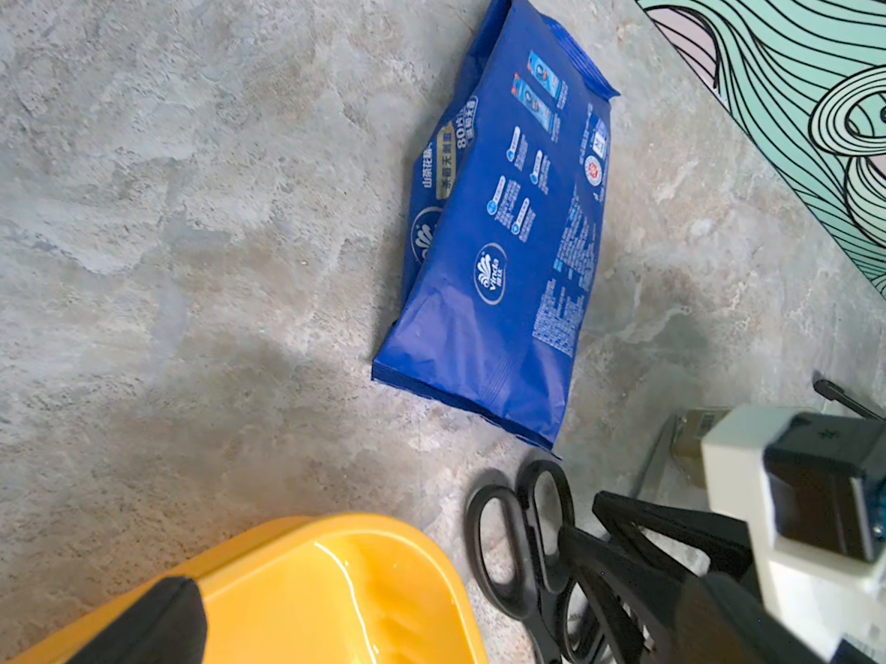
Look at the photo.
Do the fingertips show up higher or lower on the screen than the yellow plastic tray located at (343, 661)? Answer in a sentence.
In the photo, the fingertips appear higher than the yellow plastic tray located at (343, 661).
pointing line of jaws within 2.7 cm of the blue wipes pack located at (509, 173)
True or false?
false
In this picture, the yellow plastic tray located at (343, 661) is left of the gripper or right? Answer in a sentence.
For alignment with the yellow plastic tray located at (343, 661), the direction of travel is left.
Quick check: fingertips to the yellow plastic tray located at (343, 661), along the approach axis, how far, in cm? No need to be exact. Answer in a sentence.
The approach-axis offset between the TCP and the yellow plastic tray located at (343, 661) is 7 cm.
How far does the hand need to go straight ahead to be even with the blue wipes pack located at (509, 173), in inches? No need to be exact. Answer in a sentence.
Only counting the approach direction, the blue wipes pack located at (509, 173) is forward of the fingertip plane by 7 in.
